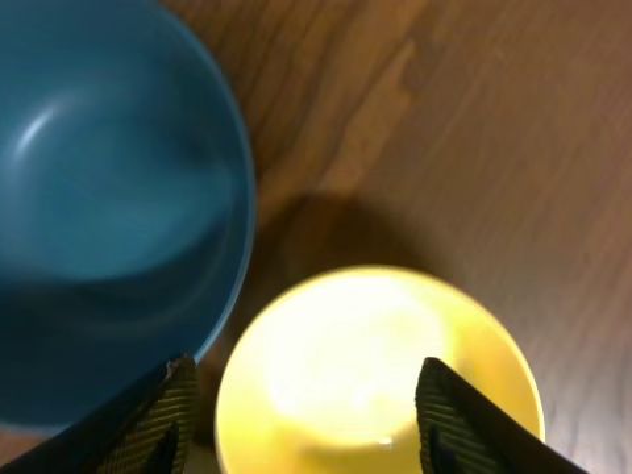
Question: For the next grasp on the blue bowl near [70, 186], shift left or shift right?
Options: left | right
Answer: left

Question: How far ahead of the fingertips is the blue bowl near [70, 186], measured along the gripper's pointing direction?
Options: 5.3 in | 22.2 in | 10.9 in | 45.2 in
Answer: 5.3 in

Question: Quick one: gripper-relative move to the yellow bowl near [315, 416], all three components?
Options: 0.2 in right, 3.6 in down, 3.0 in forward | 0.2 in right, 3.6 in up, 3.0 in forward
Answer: 0.2 in right, 3.6 in down, 3.0 in forward

